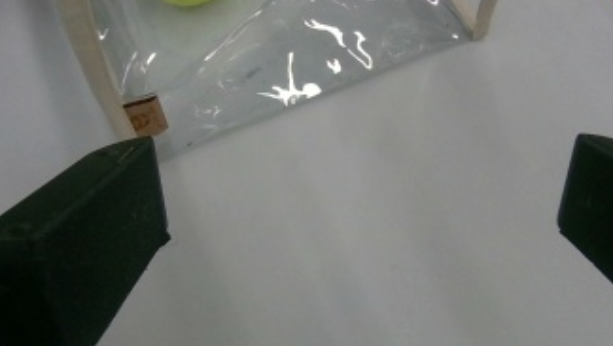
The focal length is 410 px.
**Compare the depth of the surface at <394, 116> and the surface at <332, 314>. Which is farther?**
The surface at <394, 116>.

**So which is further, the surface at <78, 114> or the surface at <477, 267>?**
The surface at <78, 114>.

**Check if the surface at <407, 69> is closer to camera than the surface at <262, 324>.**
No.

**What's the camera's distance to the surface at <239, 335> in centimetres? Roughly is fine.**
22 centimetres.

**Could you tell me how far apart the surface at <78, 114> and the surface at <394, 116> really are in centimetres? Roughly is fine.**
20 centimetres.

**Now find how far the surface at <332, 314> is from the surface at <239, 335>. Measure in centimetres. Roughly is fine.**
5 centimetres.

